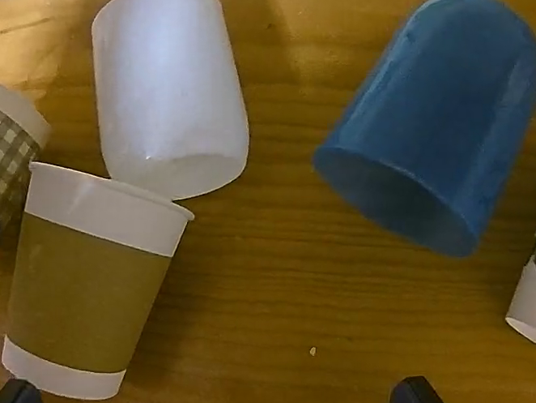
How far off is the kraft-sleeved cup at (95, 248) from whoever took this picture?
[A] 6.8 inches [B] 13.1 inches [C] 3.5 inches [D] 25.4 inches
A

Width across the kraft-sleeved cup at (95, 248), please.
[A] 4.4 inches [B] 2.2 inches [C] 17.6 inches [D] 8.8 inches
B

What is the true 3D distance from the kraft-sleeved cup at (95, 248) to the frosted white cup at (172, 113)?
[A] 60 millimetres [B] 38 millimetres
A

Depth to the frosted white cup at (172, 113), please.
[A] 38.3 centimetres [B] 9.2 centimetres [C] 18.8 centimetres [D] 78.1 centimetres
C

